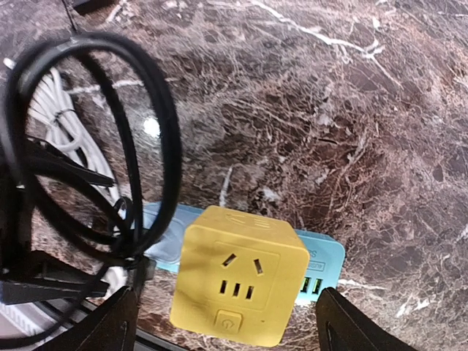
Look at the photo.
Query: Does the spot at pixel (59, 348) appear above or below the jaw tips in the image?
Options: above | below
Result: below
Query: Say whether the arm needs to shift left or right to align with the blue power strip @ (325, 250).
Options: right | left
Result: right
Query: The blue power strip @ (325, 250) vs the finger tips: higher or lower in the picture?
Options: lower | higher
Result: higher
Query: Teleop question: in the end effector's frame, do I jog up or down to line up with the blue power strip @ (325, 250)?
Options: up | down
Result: down
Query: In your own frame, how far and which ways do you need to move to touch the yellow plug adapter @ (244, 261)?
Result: 0.3 inches right / 0.2 inches up / 0.8 inches forward
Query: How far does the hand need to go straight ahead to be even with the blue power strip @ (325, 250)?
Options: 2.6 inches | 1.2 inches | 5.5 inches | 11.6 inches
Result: 2.6 inches
